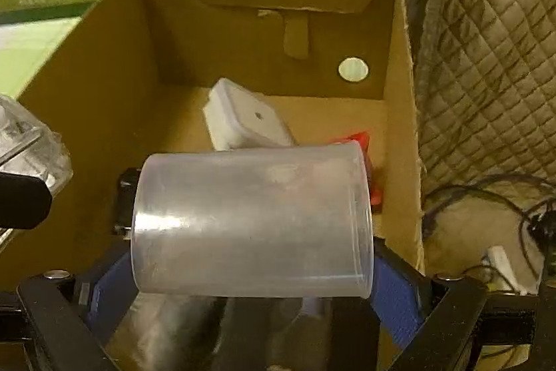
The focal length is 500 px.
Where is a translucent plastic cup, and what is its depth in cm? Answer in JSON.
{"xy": [237, 223], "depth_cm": 12.9}
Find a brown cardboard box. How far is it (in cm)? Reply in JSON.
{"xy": [126, 88], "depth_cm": 39.5}
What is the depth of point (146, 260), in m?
0.129
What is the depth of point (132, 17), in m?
0.391
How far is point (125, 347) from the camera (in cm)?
24.5
